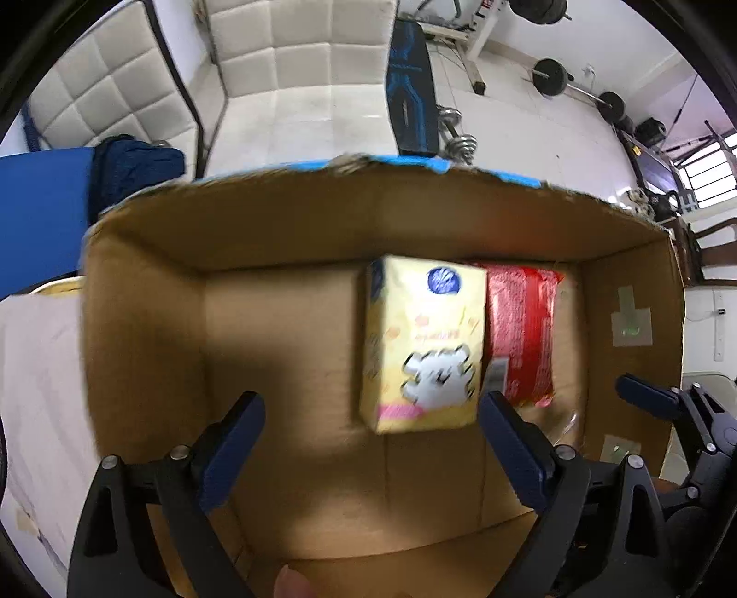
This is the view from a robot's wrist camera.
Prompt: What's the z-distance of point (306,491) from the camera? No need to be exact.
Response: 15 centimetres

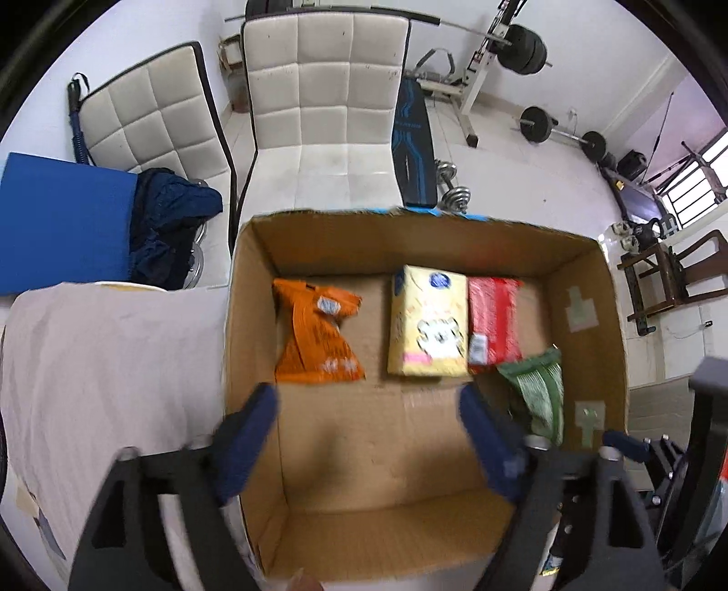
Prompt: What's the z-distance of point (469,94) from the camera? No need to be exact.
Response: 114 centimetres

